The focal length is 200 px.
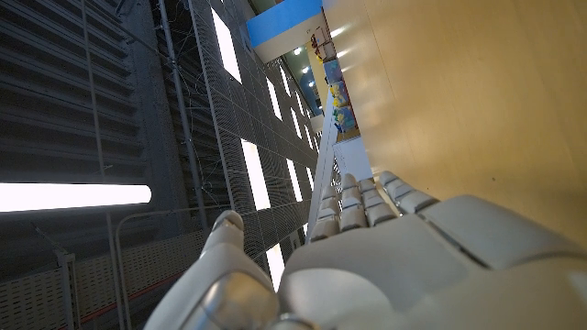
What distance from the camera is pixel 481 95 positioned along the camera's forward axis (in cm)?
18.4

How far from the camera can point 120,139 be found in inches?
80.67

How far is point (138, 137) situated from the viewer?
90.70 inches

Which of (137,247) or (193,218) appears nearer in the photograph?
(137,247)

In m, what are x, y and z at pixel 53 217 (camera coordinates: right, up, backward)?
(-1.574, -0.253, -1.329)

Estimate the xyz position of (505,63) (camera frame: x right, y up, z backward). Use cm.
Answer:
(15.8, 7.7, -15.2)

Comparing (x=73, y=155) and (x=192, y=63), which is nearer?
(x=73, y=155)

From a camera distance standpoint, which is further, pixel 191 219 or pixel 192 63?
pixel 192 63

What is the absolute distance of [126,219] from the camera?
62.65 inches

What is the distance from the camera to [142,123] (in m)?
2.379

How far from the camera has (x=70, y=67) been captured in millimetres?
1841

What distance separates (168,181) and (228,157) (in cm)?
77.6

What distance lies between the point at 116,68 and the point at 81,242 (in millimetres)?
1856

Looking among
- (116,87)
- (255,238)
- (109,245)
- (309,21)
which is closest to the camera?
(109,245)

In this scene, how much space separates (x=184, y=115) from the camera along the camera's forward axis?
105.62 inches

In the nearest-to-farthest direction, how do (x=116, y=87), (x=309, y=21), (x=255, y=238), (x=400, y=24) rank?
(x=400, y=24)
(x=116, y=87)
(x=255, y=238)
(x=309, y=21)

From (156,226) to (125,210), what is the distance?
0.961 feet

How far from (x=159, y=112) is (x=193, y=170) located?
2.362ft

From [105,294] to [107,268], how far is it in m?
0.159

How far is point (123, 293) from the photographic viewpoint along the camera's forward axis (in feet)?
4.895

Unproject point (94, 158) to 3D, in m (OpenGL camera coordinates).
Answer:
(-1.680, 0.134, -1.702)

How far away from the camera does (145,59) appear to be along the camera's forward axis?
2482 mm

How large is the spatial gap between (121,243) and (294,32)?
4.443 metres
